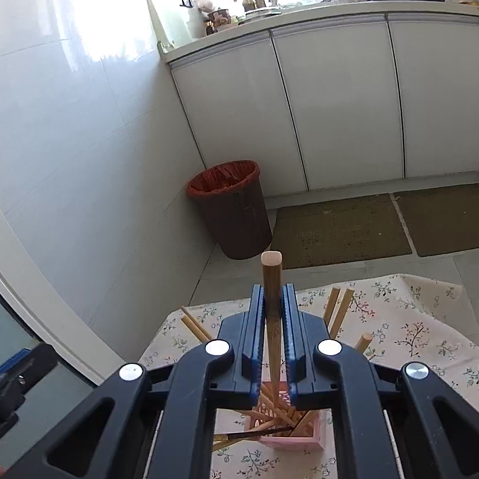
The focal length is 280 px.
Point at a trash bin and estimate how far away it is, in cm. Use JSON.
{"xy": [227, 193], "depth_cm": 85.2}
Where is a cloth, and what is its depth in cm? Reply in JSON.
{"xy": [405, 311], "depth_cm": 38.5}
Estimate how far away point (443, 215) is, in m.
0.931
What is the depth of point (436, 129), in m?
0.891
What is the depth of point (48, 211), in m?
0.429
